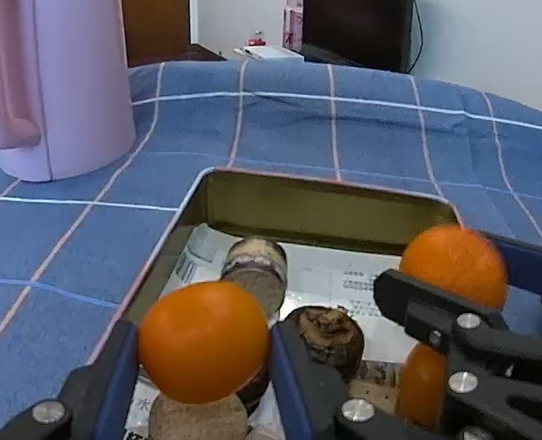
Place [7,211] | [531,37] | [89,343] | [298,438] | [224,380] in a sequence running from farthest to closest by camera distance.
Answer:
[531,37] → [7,211] → [89,343] → [224,380] → [298,438]

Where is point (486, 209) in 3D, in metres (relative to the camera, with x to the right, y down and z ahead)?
(0.180, -0.009, 0.313)

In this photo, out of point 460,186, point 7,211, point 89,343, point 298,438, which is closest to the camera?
point 298,438

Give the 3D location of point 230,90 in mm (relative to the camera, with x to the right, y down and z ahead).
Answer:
(-38, -128, 396)

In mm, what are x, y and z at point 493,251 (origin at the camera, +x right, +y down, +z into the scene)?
(84, 11, 140)

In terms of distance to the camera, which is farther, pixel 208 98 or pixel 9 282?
pixel 208 98

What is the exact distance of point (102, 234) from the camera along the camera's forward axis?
0.244 meters

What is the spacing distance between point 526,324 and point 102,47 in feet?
1.172

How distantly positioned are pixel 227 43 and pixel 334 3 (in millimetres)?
1851

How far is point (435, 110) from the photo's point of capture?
384 millimetres

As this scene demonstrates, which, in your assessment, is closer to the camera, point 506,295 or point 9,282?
point 506,295

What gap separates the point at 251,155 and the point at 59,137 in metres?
0.162

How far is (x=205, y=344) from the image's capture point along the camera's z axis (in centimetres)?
10.2

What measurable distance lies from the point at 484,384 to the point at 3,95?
28.6 cm

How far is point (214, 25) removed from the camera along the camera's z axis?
3.572 meters

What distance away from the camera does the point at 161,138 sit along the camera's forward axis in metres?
0.379

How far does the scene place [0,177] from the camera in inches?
11.86

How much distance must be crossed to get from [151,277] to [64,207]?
143mm

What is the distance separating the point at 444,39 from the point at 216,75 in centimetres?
140.4

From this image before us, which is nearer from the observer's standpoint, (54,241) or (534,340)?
(534,340)

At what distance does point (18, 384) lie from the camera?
147 millimetres

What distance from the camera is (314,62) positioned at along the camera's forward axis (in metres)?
1.998

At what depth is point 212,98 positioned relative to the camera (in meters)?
0.397
